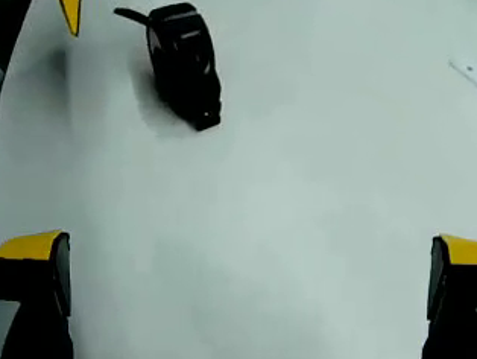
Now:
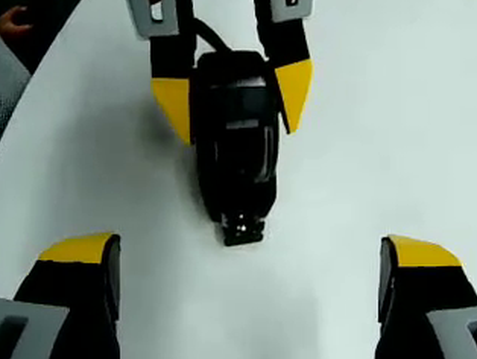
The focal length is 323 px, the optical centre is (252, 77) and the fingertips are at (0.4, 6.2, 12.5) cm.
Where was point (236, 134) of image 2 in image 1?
[188, 39]
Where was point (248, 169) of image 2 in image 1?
[201, 57]
